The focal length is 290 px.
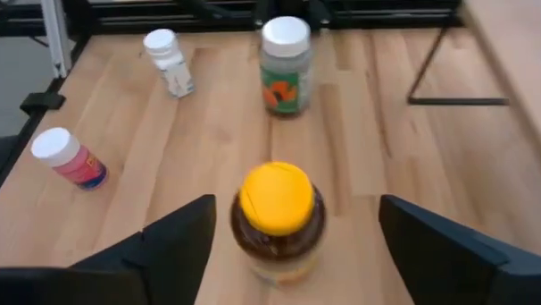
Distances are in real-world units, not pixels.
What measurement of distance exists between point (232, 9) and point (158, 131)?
0.912 ft

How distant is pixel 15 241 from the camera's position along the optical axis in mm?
318

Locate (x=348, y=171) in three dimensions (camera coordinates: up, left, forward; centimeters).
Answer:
(-2.2, -9.2, 34.3)

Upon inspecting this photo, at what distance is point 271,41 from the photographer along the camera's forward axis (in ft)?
1.00

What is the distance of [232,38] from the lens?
1.622ft

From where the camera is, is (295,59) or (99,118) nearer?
(295,59)

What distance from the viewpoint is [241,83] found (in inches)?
17.06

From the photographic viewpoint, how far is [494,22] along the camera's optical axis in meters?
0.25

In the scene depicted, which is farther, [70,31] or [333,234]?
[70,31]

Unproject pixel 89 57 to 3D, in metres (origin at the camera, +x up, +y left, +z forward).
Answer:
(0.159, 0.303, 0.487)

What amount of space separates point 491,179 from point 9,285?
408mm

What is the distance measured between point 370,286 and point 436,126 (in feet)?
0.73

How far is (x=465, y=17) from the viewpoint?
26.8 centimetres

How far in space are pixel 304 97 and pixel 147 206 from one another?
22.9cm

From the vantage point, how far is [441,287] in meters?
0.07

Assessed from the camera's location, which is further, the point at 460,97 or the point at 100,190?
the point at 460,97

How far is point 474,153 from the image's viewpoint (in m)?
0.35

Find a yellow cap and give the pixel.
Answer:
(276, 216)
